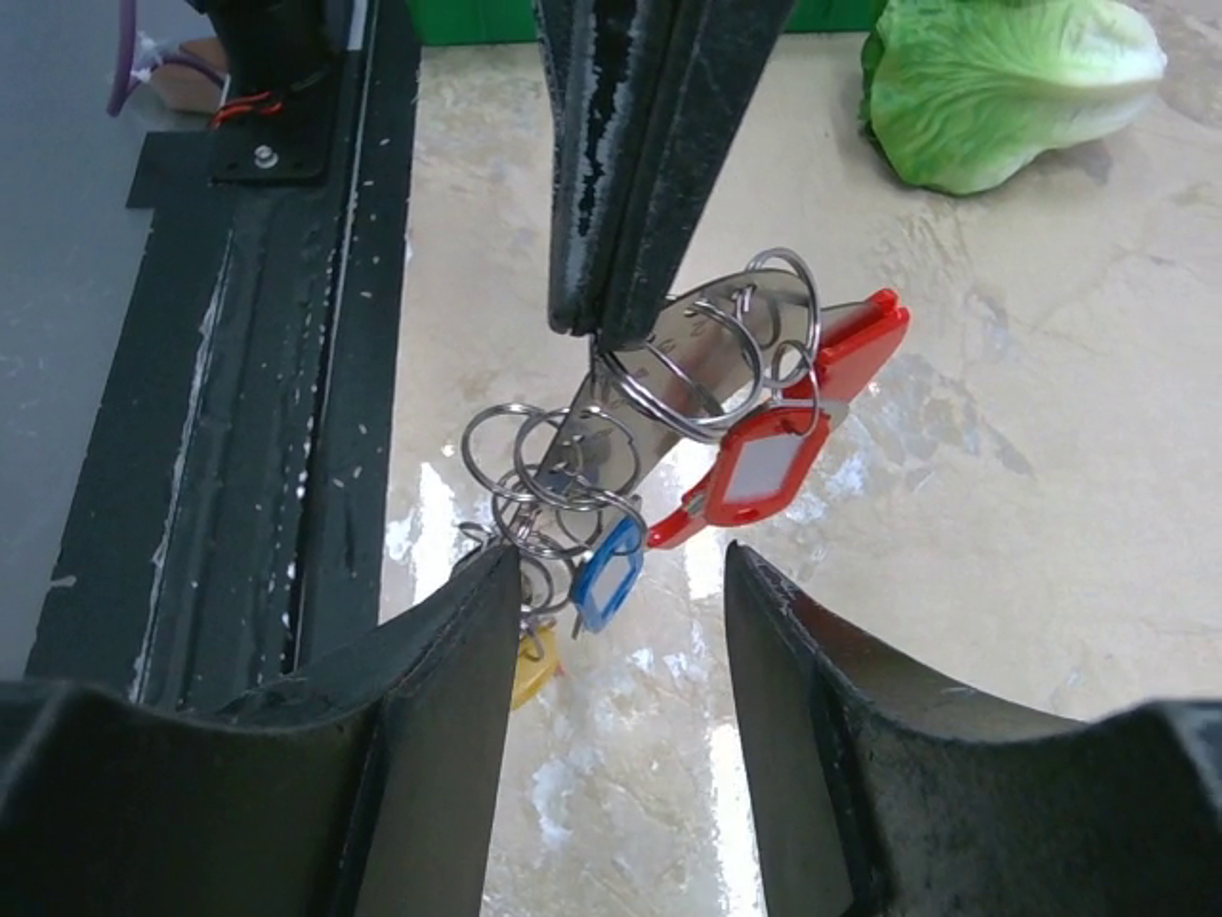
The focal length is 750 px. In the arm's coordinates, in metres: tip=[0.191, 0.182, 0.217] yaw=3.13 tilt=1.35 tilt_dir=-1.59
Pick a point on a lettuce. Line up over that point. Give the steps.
Lettuce: at (978, 85)
Where the gripper would land: (605, 724)
Offset right in the picture ≈ 0.212 m
Offset up in the picture ≈ 0.349 m
Picture right, in the arm's axes = (cos(yaw), sin(yaw)) = (cos(3.13), sin(3.13)) = (-1.000, 0.012)
Picture up, in the arm's axes = (-sin(yaw), cos(yaw)) = (-0.012, -1.000)
Move = offset right * picture right + offset up * picture up = 0.212 * (-1.000, 0.012) + 0.349 * (-0.012, -1.000) = (-0.216, -0.346) m
Goal = tip + move = (0.191, 0.182) + (-0.216, -0.346) = (-0.025, -0.164) m
Length of the move = sqrt((-0.216)^2 + (-0.346)^2) = 0.408 m
Lined up already (within 0.02 m)? 0.408 >= 0.02, so no
